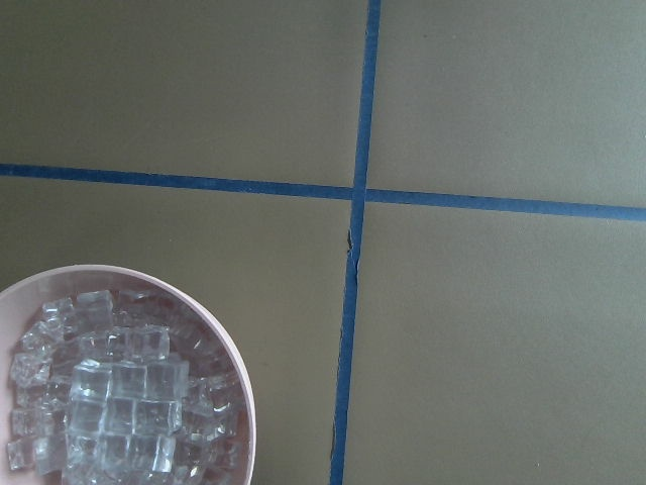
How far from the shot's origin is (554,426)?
35.7cm

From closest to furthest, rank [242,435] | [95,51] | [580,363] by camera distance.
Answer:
1. [242,435]
2. [580,363]
3. [95,51]

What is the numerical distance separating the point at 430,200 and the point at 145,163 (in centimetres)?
23.4

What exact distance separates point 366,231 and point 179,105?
0.186m

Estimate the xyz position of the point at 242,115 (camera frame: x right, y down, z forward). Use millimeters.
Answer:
(-67, -102, 382)

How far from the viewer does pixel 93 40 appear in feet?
1.285

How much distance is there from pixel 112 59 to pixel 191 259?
0.595 ft

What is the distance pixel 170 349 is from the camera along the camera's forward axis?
32.3 cm

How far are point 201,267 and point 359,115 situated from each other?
17.7cm

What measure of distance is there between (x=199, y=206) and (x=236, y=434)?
177mm

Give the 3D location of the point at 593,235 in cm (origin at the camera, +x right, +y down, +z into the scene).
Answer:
(21.0, -0.4, 36.4)

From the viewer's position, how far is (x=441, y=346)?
1.196 feet

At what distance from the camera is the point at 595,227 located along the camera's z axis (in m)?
0.364

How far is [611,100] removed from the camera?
368 millimetres

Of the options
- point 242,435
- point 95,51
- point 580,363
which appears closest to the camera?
point 242,435

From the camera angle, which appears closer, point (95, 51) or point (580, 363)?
point (580, 363)

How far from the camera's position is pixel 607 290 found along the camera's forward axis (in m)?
0.361

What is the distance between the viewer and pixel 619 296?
1.183 feet

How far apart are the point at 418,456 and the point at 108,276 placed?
263 mm

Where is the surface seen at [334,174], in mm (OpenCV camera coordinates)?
(8, -54, 376)

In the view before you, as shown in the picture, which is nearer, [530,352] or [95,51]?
[530,352]

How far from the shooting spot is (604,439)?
1.165 ft
